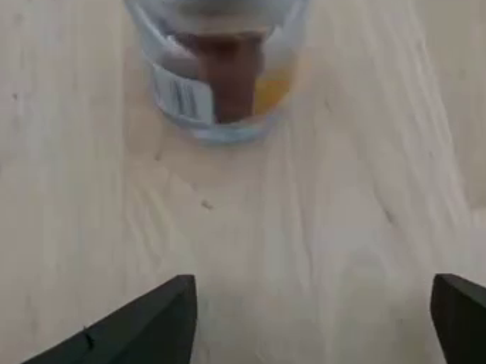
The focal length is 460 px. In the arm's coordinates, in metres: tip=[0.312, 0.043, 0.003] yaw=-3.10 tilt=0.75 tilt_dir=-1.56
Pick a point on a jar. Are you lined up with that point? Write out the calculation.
Jar: pixel (214, 43)
Going straight down, the gripper lands at: (308, 297)
Offset right in the picture ≈ -0.023 m
Offset up in the picture ≈ 0.045 m
Picture right, in the arm's axes = (cos(yaw), sin(yaw)) = (cos(-3.10), sin(-3.10)) = (-0.999, -0.042)
Picture up, in the arm's axes = (-sin(yaw), cos(yaw)) = (0.042, -0.999)
Move = offset right · picture right + offset up · picture up = -0.023 · (-0.999, -0.042) + 0.045 · (0.042, -0.999) = (0.025, -0.044) m
Goal = tip + move = (0.312, 0.043) + (0.025, -0.044) = (0.337, -0.001) m
Distance to move = √(0.025² + (-0.044)²) = 0.051 m
Lined up (within 0.02 m)? 0.051 ≥ 0.02, so no
